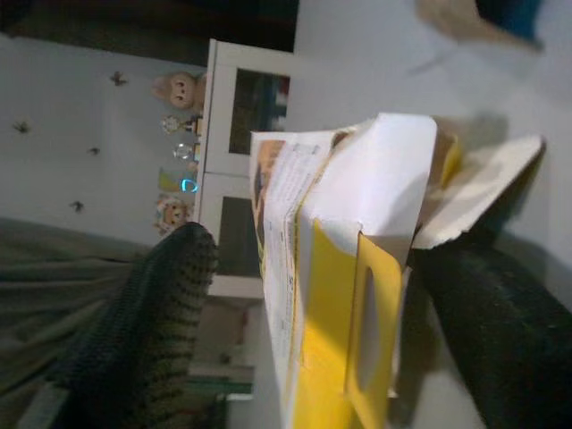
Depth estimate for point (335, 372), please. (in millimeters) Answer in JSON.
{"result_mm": 106}
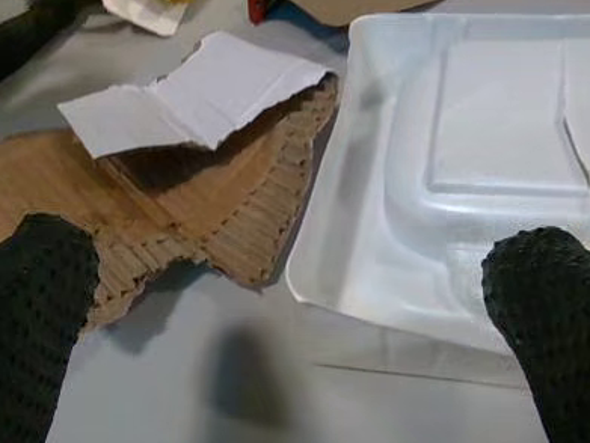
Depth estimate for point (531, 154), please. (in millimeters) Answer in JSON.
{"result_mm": 128}
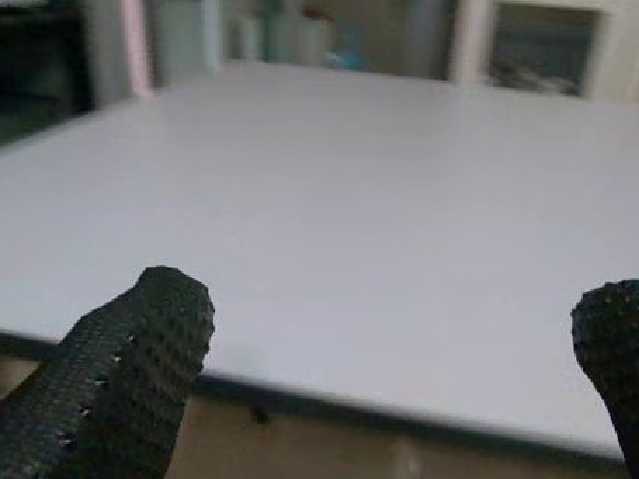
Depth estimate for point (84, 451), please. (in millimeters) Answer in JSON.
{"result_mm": 63}
